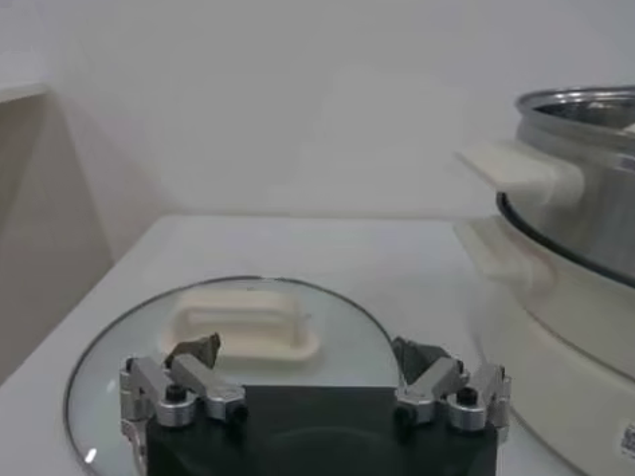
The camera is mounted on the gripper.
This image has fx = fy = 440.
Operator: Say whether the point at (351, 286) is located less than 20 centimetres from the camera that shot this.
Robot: Nope
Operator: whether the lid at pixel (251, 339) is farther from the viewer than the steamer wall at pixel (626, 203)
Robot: Yep
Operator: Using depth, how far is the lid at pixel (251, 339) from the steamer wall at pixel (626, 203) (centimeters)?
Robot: 26.9 centimetres
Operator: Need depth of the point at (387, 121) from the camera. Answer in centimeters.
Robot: 63.1 centimetres
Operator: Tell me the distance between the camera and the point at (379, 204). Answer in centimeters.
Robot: 68.0 centimetres
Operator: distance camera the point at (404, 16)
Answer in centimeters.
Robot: 57.7 centimetres
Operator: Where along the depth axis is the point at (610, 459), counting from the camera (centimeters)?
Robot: 27.1 centimetres
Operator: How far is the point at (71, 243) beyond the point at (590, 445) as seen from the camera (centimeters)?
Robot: 45.0 centimetres
